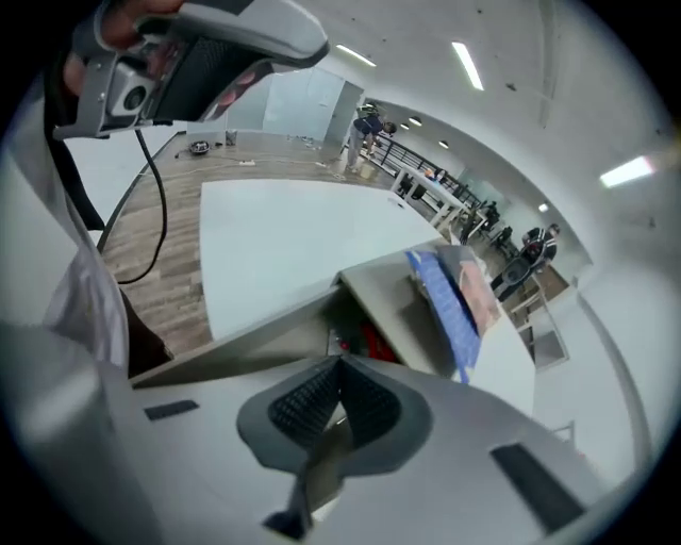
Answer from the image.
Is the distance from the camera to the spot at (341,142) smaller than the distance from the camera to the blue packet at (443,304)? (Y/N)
N
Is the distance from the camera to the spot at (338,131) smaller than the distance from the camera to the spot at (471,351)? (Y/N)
N
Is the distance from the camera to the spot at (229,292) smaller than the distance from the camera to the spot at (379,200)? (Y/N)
Y
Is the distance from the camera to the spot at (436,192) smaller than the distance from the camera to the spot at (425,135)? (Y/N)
Y
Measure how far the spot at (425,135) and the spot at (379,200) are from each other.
I'd say 561.2 cm.
